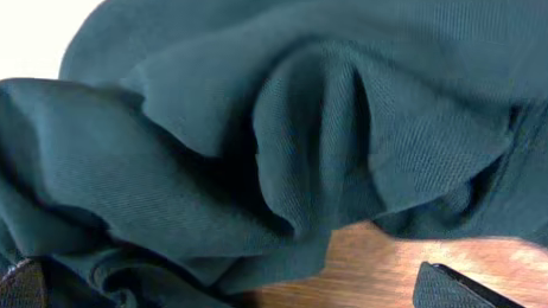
Q: side-to-side offset of the dark green garment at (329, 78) from fingertips
[mm]
A: Compared with the fingertips, the dark green garment sits off to the side by 30mm to the right.
Q: What forward distance along the gripper's pointing direction separates the fingertips from the dark green garment? [mm]
A: Along the tool axis, the dark green garment sits beyond the tool tip by 53mm.
Q: Give the vertical distance between the gripper's pointing direction and the dark green garment in the hand-mounted camera view. [mm]
A: In the gripper's frame, the dark green garment sits relative to its pointing line, up or down, at 36mm up.
